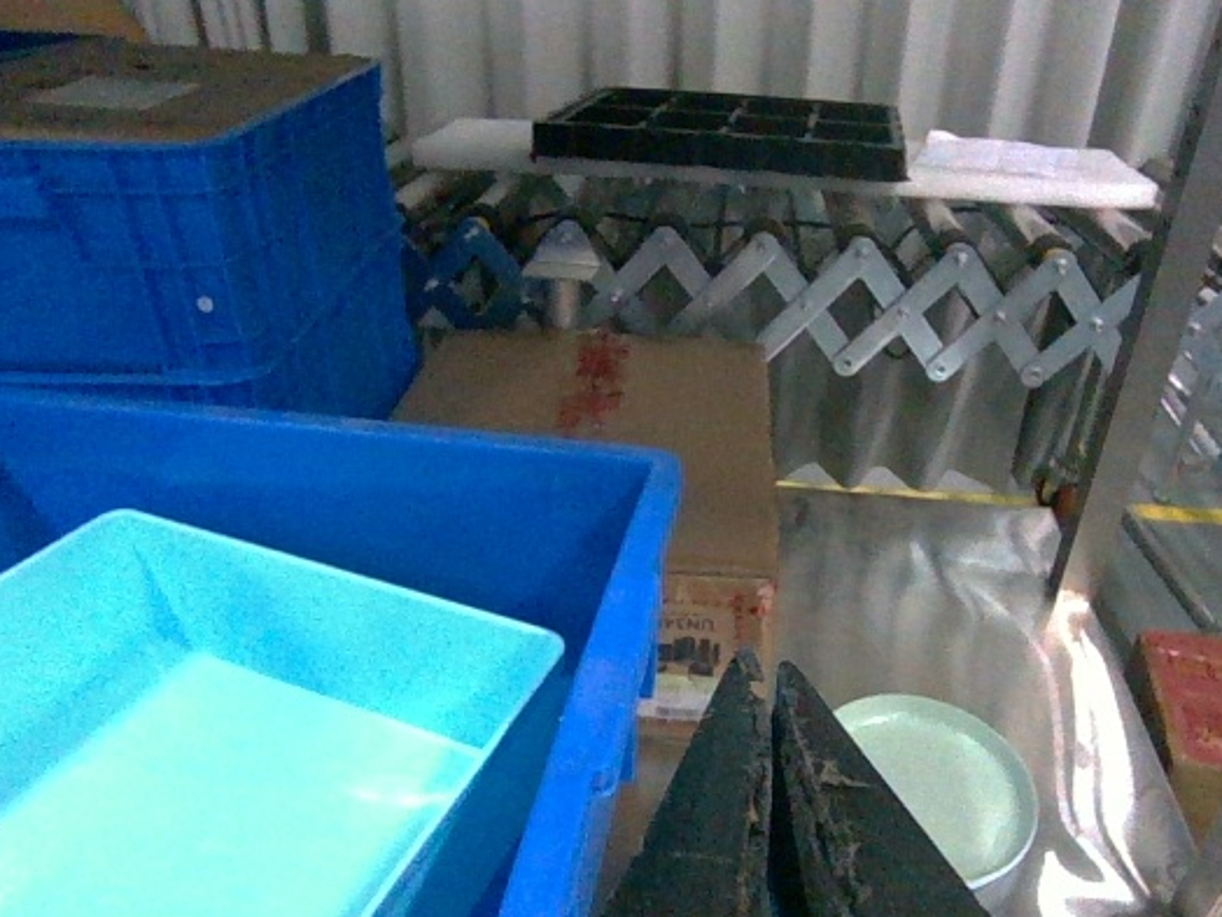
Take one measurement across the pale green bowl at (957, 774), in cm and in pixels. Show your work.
Real span ≈ 17.4 cm
Endpoints: (894, 694), (1023, 859)
Span in the image = √((1023 − 894)² + (859 − 694)²) = 209 px
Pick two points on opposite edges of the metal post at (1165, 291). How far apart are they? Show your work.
Real span ≈ 4.8 cm
Endpoints: (1138, 283), (1193, 301)
Span in the image = √((1193 − 1138)² + (301 − 283)²) = 58 px
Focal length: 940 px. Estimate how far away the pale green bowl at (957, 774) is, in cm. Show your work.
Depth = focal length × real span ÷ span in the image = 940 × 17.4 ÷ 209 = 78.3 cm
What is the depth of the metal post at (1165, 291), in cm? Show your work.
Depth = focal length × real span ÷ span in the image = 940 × 4.8 ÷ 58 = 77.8 cm
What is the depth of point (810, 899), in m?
0.076
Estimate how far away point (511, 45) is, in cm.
158.6
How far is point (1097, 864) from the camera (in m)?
0.731
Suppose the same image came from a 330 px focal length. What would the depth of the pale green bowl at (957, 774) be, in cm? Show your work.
Depth = focal length × real span ÷ span in the image = 330 × 17.4 ÷ 209 = 27.5 cm
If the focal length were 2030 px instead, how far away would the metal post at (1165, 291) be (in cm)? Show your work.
Depth = focal length × real span ÷ span in the image = 2030 × 4.8 ÷ 58 = 168.0 cm
